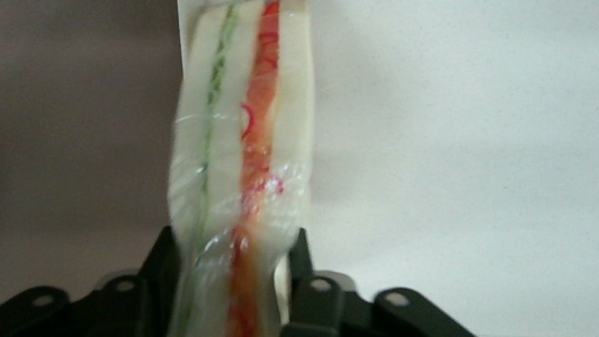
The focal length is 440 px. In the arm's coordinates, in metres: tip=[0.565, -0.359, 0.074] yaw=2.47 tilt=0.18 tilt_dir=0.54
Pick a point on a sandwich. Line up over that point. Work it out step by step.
Sandwich: at (243, 136)
Where the gripper would land: (236, 248)
Offset right in the image ≈ 0.005 m
Offset up in the image ≈ 0.047 m
Image right, in the arm's axes = (cos(yaw), sin(yaw)) = (cos(2.47), sin(2.47)) = (-0.783, 0.622)
Image up, in the arm's axes = (-sin(yaw), cos(yaw)) = (-0.622, -0.783)
Move = offset right * image right + offset up * image up = 0.005 * (-0.783, 0.622) + 0.047 * (-0.622, -0.783) = (-0.033, -0.034) m
New position = tip + move = (0.565, -0.359) + (-0.033, -0.034) = (0.532, -0.393) m
Distance to move = sqrt((-0.033)^2 + (-0.034)^2) = 0.047 m
Lined up before the move (within 0.02 m)? 0.047 >= 0.02, so no
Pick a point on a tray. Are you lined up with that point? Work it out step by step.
Tray: at (468, 58)
Where the gripper would land: (236, 248)
Offset right in the image ≈ 0.103 m
Offset up in the image ≈ 0.057 m
Image right, in the arm's axes = (cos(yaw), sin(yaw)) = (cos(2.47), sin(2.47)) = (-0.783, 0.622)
Image up, in the arm's axes = (-sin(yaw), cos(yaw)) = (-0.622, -0.783)
Move = offset right * image right + offset up * image up = 0.103 * (-0.783, 0.622) + 0.057 * (-0.622, -0.783) = (-0.116, 0.019) m
New position = tip + move = (0.565, -0.359) + (-0.116, 0.019) = (0.449, -0.340) m
Distance to move = sqrt((-0.116)^2 + 0.019^2) = 0.118 m
Lined up (within 0.02 m)? 0.118 >= 0.02, so no
